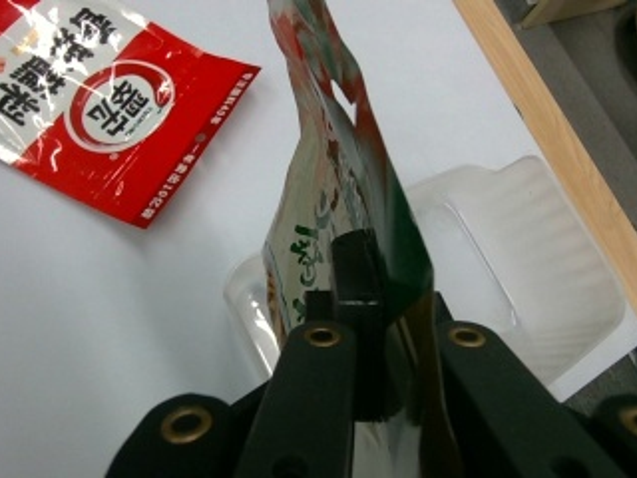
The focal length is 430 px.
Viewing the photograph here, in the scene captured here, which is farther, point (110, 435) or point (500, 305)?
point (500, 305)

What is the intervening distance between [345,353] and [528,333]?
0.33m

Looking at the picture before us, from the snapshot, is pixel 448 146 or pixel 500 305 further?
pixel 448 146

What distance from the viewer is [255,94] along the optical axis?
0.35 m

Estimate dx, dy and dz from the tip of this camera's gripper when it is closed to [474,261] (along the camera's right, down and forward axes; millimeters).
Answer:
(120, 13, 248)

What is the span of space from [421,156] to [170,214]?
0.22 meters

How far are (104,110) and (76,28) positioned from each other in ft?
0.22

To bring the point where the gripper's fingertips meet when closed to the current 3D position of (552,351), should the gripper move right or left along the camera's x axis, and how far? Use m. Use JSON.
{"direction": "right", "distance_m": 0.160}

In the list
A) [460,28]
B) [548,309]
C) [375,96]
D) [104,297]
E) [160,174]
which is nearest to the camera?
[104,297]

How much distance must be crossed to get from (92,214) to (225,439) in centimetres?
27.4

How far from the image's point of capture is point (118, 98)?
316mm

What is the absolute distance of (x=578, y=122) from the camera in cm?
137.3

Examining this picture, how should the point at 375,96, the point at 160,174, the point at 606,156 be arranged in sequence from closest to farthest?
the point at 160,174 → the point at 375,96 → the point at 606,156

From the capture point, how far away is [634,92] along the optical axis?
1.50 m

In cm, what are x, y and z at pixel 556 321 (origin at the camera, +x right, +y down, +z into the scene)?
(18.3, 6.4, 32.7)

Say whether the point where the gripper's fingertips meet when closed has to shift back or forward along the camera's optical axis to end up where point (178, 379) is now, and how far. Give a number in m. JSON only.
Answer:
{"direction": "forward", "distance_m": 0.158}

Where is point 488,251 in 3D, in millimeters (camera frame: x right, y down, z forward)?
(144, 11, 361)

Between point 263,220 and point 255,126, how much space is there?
0.08 meters

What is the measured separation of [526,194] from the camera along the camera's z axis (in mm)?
313

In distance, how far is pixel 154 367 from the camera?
26.9 cm

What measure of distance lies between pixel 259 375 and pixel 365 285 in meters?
0.22

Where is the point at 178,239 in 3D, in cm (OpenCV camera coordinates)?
(-9.6, 0.1, 29.8)

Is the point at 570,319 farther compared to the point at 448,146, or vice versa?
the point at 448,146

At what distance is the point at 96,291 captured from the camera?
0.897 ft

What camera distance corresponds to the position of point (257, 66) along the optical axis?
1.100ft

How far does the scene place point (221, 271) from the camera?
299 mm

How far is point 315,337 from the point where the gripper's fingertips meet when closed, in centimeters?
4.2
